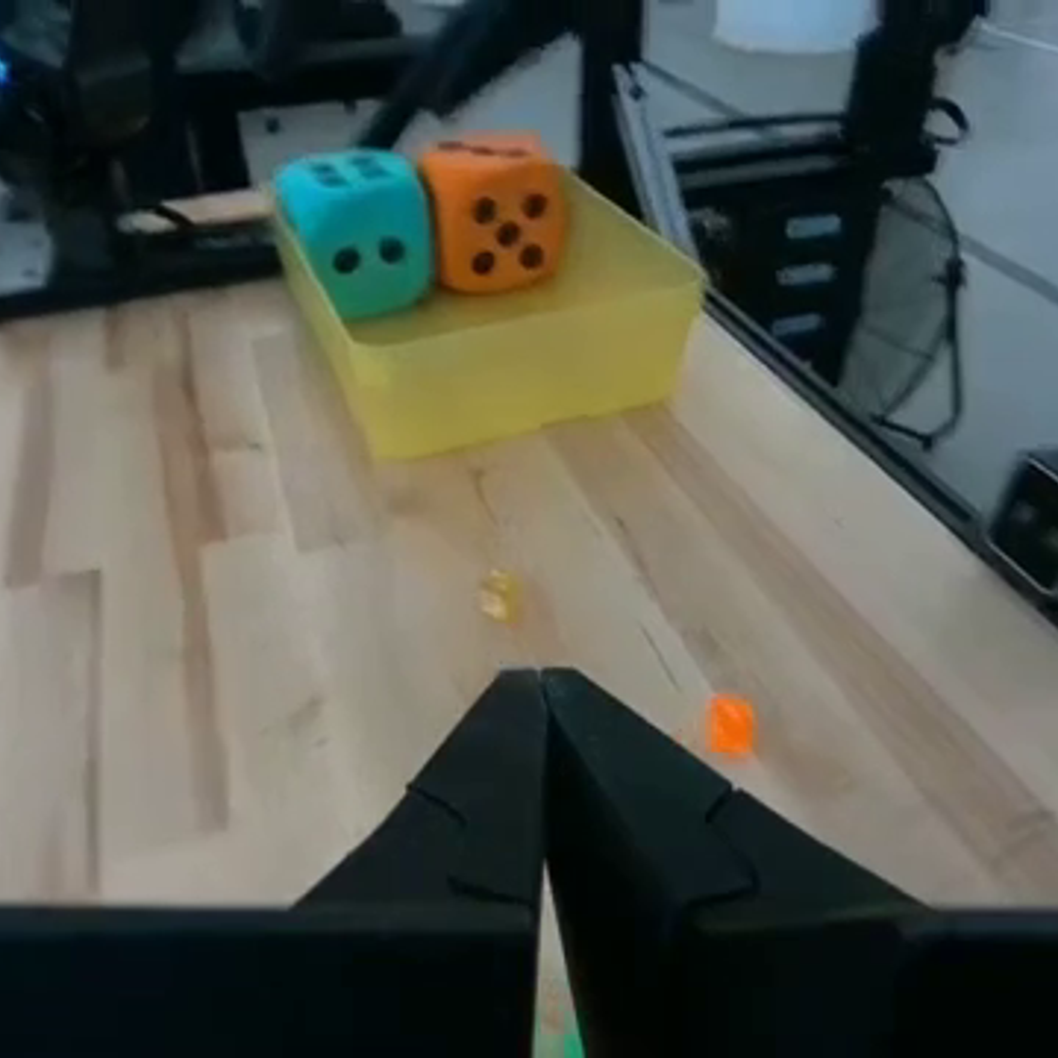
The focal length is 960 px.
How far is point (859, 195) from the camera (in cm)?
74.4
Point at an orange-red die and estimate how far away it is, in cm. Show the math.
Pixel: (495, 177)
Opposite edges: (486, 135), (511, 289)
Size in pixels = √((511 - 486)² + (289 - 135)²) = 156 px
Real size ≈ 9.6 cm
Distance from the camera = focal length × real size / size in pixels = 960 × 9.6 / 156 = 59.1 cm
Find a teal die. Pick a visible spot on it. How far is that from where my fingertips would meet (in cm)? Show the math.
Where the fingertips would meet: pixel (543, 704), depth ≈ 11.0 cm
Teal die: pixel (351, 195), depth ≈ 54.7 cm
Forward = object depth - fingertip depth = 54.7 - 11.0 = 43.7 cm
Right of the fingertips ≈ -7.0 cm
Down from the fingertips ≈ -21.7 cm
Distance = √(forward² + right² + down²) = √(43.7² + (-7.0)² + (-21.7)²) = 49.3 cm
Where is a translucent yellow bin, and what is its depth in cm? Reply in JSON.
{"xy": [477, 368], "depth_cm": 45.4}
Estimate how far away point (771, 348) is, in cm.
54.6
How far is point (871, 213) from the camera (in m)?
0.757
